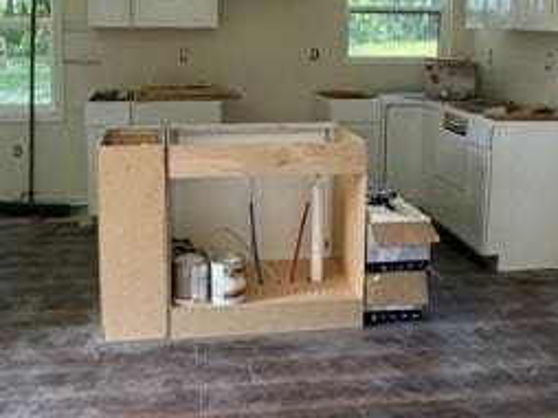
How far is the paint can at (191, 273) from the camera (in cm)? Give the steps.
Edges: (190, 248), (190, 304)
True size ≈ 26.0 cm
Apparent size = 304 - 248 = 56 px
Focal length ≈ 680 px
Distance = focal length * true size / apparent size = 680 * 26.0 / 56 = 315.7 cm
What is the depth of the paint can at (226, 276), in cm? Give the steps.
Edges: (229, 254), (229, 304)
True size ≈ 23.3 cm
Apparent size = 304 - 254 = 50 px
Distance = focal length * true size / apparent size = 680 * 23.3 / 50 = 316.9 cm
